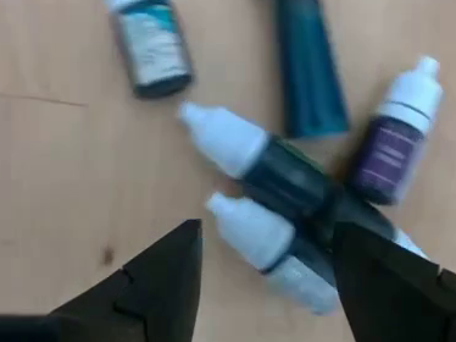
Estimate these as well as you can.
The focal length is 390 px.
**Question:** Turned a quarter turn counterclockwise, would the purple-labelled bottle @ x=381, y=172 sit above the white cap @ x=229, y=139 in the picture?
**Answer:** yes

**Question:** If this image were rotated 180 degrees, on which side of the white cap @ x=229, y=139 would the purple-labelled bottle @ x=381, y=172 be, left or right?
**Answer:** left

